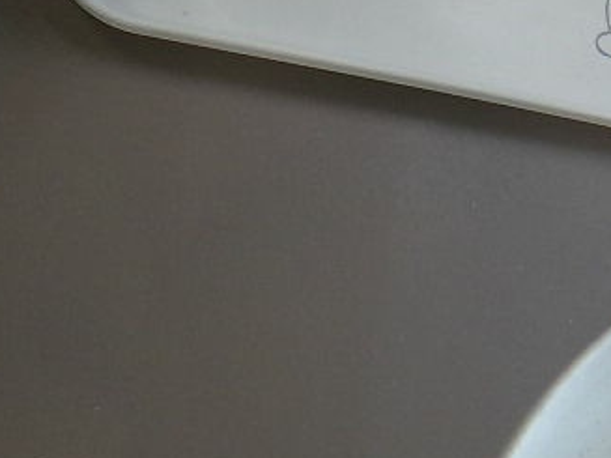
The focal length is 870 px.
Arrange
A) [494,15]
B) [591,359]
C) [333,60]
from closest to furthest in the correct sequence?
1. [591,359]
2. [333,60]
3. [494,15]

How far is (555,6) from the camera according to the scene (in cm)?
36.8

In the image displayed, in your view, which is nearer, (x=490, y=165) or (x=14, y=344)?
(x=14, y=344)

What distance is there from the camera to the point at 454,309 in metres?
0.319

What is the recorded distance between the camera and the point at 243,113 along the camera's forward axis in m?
0.327

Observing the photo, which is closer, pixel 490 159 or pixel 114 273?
pixel 114 273

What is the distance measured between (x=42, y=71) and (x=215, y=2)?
68 millimetres

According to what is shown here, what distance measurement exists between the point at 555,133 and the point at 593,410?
0.648 ft

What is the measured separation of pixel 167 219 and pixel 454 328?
111mm

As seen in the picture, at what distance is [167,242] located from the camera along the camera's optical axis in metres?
0.306

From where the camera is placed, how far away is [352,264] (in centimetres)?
31.7

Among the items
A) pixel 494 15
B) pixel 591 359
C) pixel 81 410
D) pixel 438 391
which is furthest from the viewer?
pixel 494 15

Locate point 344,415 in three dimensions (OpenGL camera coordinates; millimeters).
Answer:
(14, -65, -299)

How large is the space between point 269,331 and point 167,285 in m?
0.039

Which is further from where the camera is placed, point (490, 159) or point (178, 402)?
point (490, 159)

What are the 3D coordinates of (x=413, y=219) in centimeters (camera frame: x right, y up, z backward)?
(4.1, 0.4, -32.7)

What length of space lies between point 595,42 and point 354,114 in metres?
0.113

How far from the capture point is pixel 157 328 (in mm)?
296

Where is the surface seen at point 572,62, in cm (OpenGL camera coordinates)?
(11.1, 6.9, -36.1)

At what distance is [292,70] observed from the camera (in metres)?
0.337

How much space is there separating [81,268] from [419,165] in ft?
0.427

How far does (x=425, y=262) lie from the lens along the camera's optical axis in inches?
12.71

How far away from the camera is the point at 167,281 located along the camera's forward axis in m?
0.302
